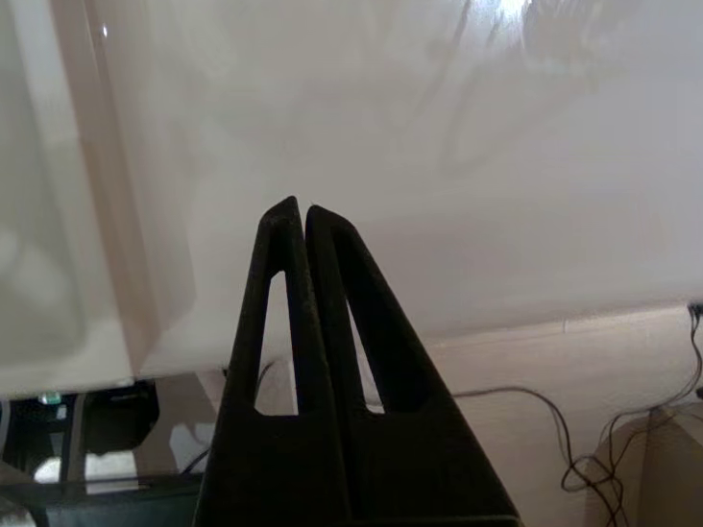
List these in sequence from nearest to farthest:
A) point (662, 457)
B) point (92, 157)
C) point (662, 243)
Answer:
point (92, 157)
point (662, 243)
point (662, 457)

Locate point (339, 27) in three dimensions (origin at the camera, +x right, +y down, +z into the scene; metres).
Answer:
(-0.006, -0.106, 0.277)

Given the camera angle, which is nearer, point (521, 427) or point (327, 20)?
point (327, 20)

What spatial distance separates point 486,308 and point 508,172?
74 millimetres

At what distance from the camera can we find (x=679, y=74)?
0.313 metres

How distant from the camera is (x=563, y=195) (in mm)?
327

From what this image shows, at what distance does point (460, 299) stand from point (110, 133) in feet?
0.644

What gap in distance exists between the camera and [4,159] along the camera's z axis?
283 millimetres

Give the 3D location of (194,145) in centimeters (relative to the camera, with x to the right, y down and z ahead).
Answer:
(-7.5, -5.6, 28.6)

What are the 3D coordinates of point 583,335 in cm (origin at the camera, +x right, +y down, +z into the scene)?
(50.0, 15.7, 144.6)

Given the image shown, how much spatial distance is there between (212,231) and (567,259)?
0.606 ft

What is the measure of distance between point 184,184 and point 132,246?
3.9 centimetres

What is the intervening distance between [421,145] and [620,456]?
1461 mm

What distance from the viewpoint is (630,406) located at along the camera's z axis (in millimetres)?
1512

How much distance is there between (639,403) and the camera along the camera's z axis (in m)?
1.513

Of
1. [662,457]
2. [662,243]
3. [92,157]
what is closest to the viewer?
[92,157]

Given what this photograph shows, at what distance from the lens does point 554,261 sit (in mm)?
340

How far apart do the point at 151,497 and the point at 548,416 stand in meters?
1.269

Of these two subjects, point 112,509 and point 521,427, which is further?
point 521,427

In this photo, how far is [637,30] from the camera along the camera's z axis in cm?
30.2

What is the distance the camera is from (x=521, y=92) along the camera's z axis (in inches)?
11.93

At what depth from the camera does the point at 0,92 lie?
27.0 cm
